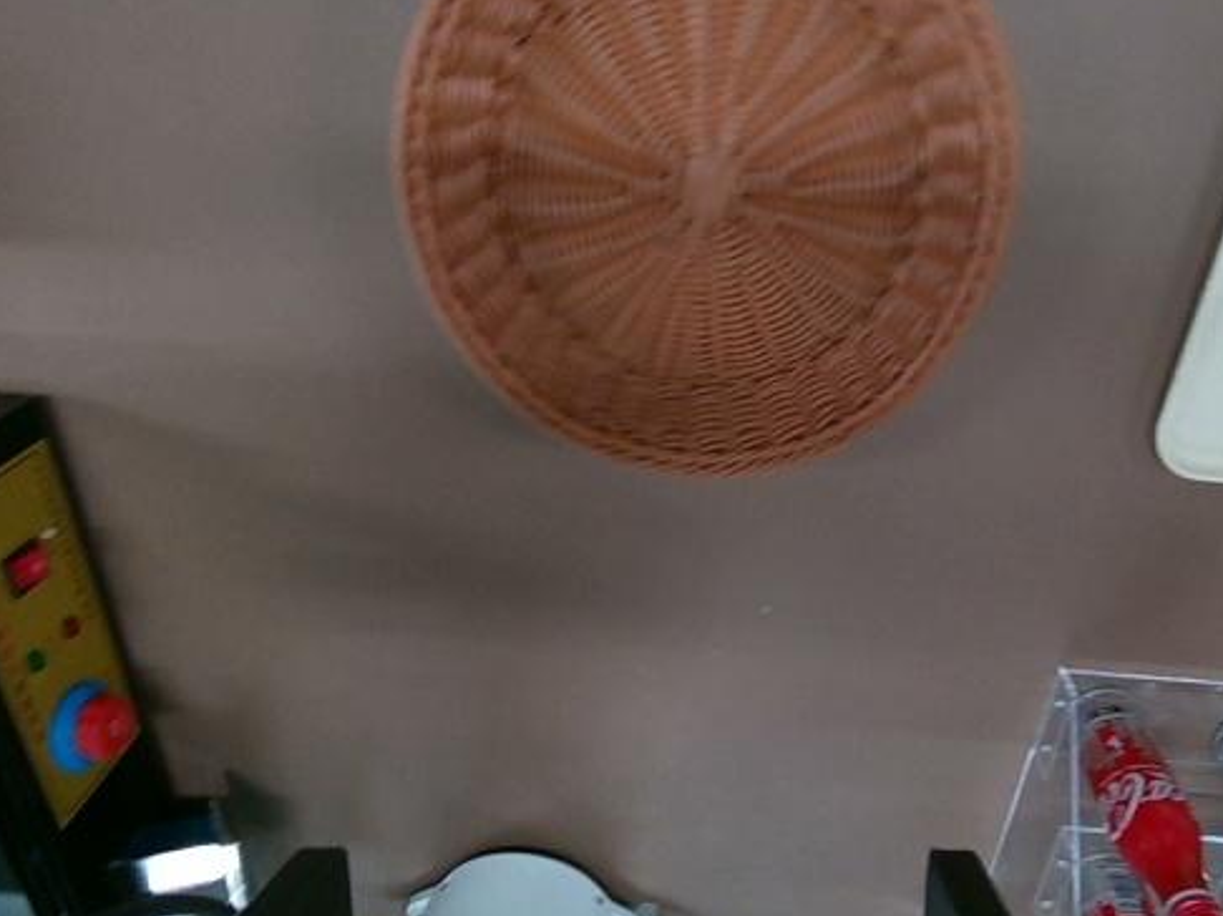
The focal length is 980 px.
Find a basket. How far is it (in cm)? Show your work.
Pixel: (708, 167)
Edges: (403, 205), (1012, 205)
Size in the image = 1012 - 403 = 609 px
Actual size ≈ 29.3 cm
Depth = focal length · actual size / size in the image = 980 · 29.3 / 609 = 47.1 cm
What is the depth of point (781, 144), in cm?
49.7
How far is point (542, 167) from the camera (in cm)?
50.4
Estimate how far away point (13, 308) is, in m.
0.555
